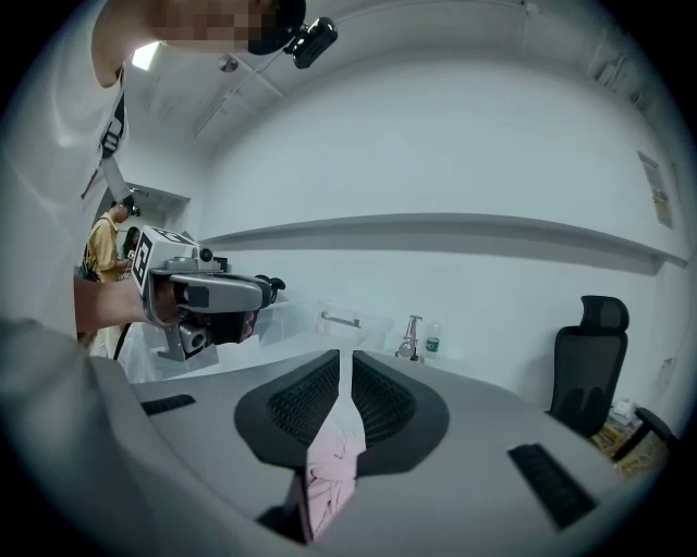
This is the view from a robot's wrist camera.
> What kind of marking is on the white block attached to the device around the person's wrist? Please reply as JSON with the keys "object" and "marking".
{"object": "white block on the wrist device", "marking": "black and white square marker pattern"}
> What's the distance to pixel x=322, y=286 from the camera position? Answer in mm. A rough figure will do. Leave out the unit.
1103
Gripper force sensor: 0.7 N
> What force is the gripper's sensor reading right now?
The gripper's force sensor reads 0.7 N.
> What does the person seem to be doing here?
They seem to be using hand-held grippers to handle something pale pink near a sink.
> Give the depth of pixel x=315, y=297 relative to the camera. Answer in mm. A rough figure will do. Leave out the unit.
1131
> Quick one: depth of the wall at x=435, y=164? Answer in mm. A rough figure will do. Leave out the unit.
642
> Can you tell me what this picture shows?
It's a fisheye view of a white room, with a gripper's dark textured jaws in front, a person wearing a device on their arm at the left, a black office chair at the right and other people in the background.
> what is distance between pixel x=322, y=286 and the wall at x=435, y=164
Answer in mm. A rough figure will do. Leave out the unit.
955
